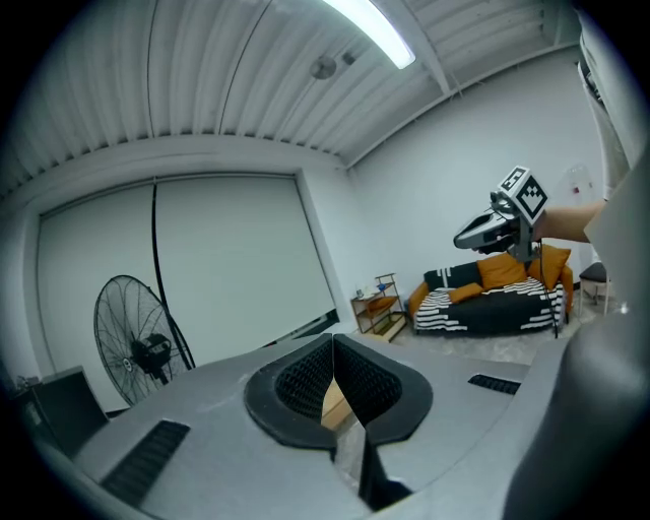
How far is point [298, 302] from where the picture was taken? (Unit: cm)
About 169.2 cm from the camera.
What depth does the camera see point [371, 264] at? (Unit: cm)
228.7 cm or so.
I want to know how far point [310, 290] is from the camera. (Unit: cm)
181.6 cm or so.
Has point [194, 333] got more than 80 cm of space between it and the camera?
yes
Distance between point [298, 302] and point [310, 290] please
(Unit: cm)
Around 20.6 cm.
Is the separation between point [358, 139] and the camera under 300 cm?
yes
